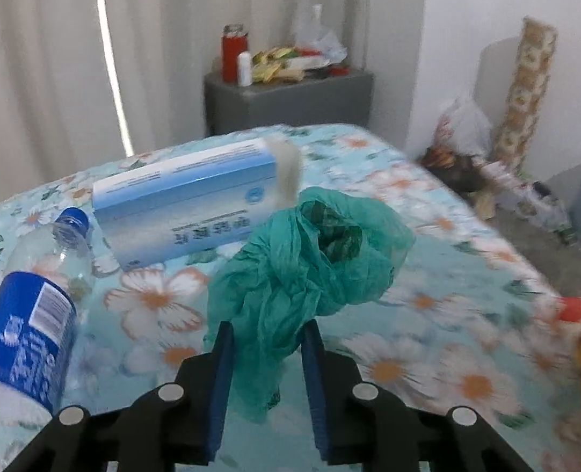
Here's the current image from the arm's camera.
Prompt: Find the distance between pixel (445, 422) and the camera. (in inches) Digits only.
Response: 2.7

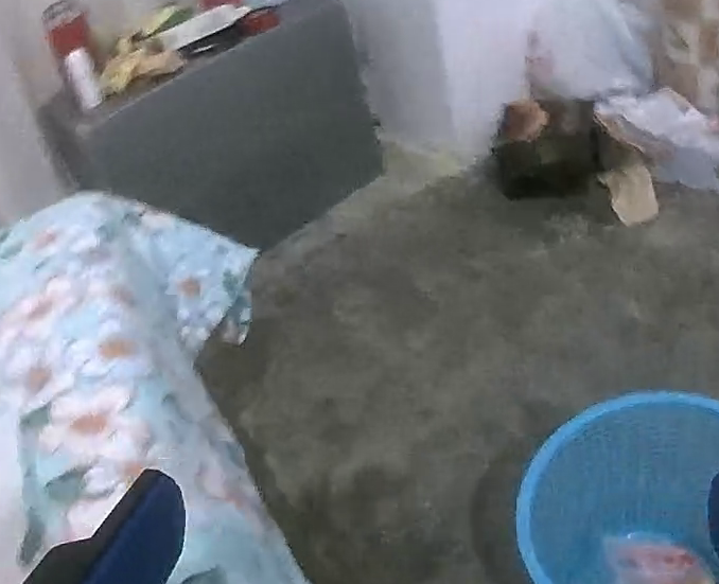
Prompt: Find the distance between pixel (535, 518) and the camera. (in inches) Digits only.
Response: 21.3

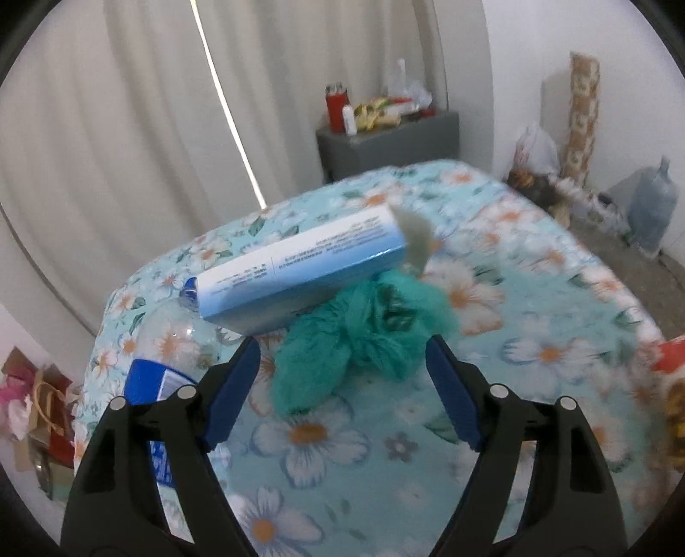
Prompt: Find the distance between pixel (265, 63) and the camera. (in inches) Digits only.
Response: 26.8

